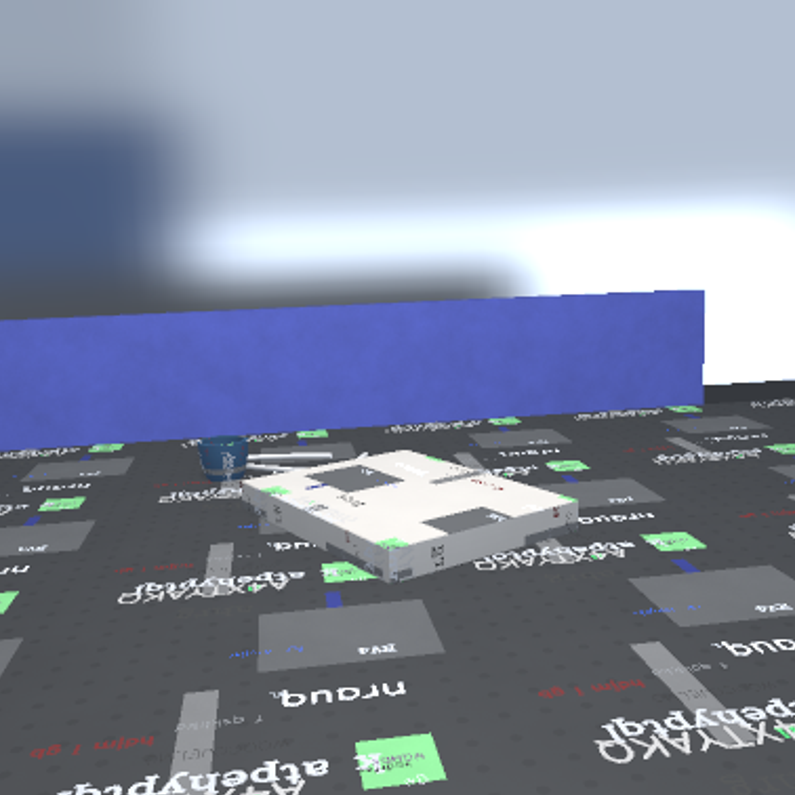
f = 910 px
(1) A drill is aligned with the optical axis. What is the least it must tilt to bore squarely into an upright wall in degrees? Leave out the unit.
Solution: 10
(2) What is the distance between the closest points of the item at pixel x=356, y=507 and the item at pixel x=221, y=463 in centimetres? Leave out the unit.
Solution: 9.3
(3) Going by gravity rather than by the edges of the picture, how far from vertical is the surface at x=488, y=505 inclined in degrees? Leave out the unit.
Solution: 90
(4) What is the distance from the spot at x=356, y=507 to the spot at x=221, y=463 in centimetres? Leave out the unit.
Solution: 24.3
